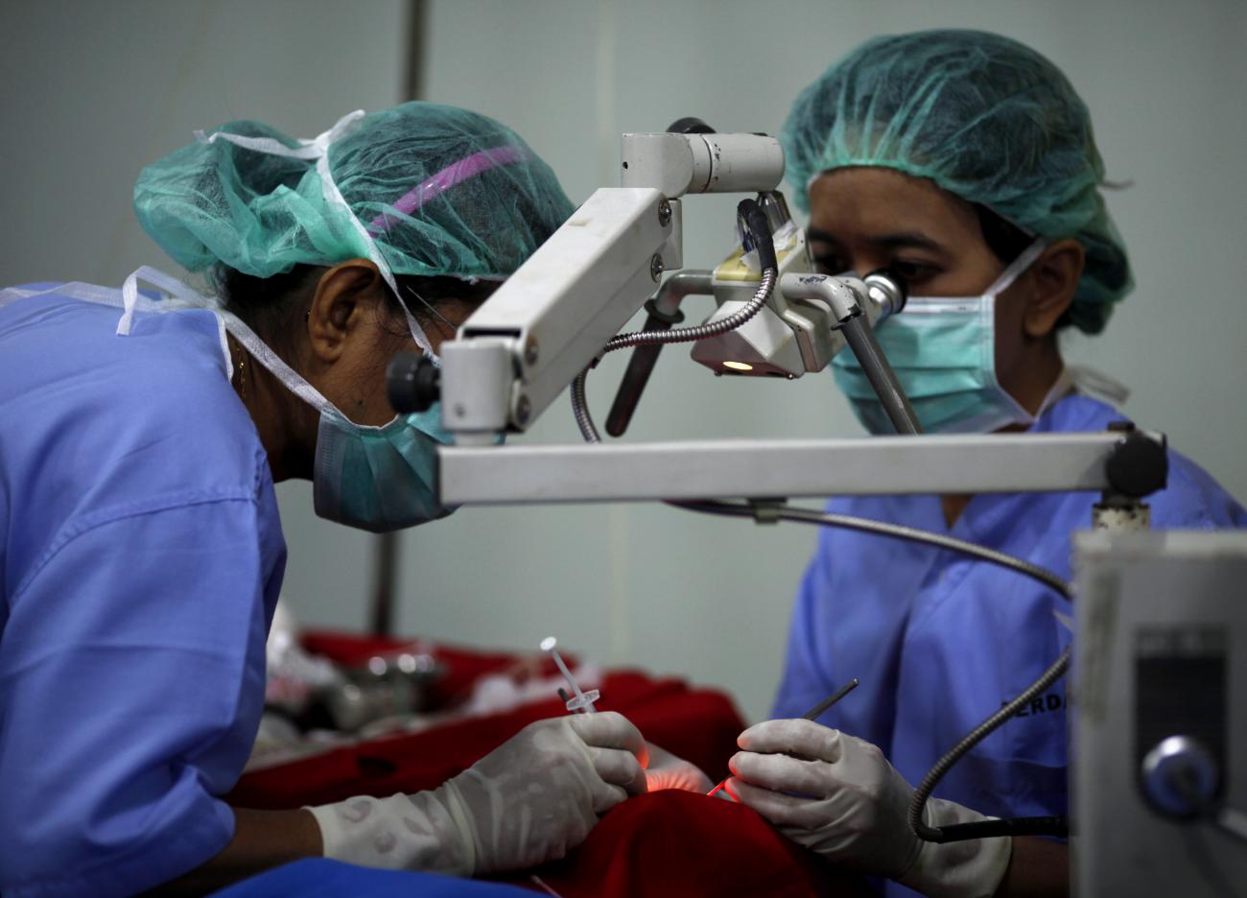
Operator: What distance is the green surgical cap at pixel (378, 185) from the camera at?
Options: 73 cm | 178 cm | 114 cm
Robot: 114 cm
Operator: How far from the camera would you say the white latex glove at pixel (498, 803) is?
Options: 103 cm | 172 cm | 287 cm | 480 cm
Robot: 103 cm
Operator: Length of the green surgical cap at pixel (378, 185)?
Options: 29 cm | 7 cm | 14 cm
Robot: 29 cm
